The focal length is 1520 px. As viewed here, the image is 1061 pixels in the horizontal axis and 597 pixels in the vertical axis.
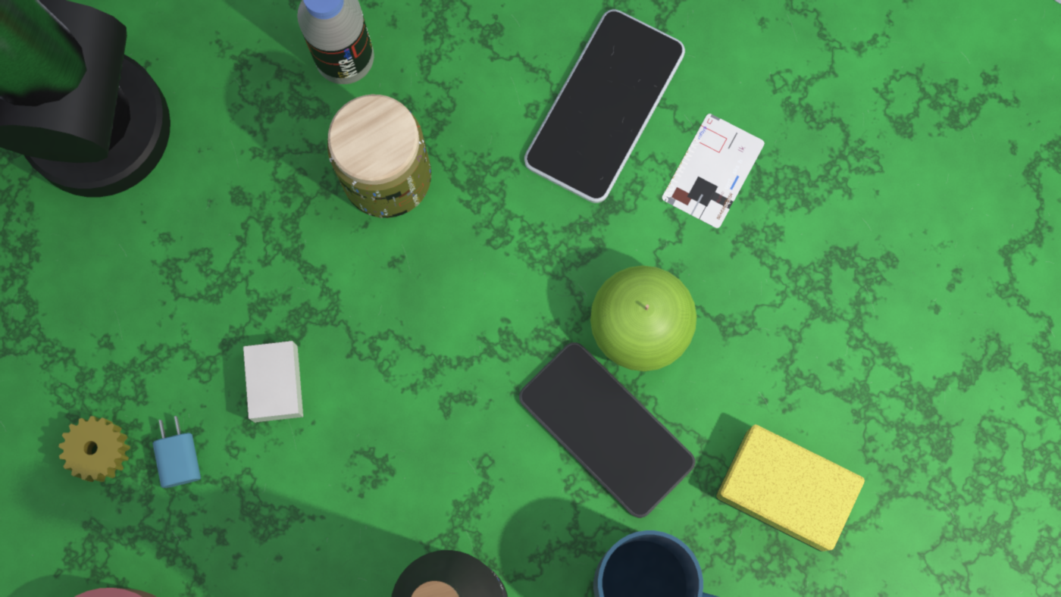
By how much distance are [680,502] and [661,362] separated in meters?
0.119

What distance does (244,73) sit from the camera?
1.294 metres

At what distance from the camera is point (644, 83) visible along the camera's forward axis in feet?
4.200

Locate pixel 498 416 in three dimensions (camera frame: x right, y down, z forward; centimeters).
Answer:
(-2.6, 9.6, 123.3)

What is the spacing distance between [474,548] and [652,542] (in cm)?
14.1

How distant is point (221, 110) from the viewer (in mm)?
1287

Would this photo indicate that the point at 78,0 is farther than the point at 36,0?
Yes

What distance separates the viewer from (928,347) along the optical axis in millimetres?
1241

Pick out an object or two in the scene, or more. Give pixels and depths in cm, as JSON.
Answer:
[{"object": "phone", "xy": [607, 429], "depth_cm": 122.1}, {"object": "jar", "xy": [379, 155], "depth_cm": 116.4}]

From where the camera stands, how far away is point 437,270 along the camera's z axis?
1.258m

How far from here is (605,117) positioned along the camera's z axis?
4.181 ft

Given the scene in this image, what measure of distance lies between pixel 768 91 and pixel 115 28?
1.753ft

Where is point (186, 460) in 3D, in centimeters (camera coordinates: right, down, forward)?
(-27.4, 12.9, 121.1)

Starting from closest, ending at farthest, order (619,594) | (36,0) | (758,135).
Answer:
(36,0) → (619,594) → (758,135)

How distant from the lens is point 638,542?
120.7cm

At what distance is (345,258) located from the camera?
1.260 meters

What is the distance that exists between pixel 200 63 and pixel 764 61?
18.92 inches

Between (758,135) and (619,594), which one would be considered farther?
(758,135)
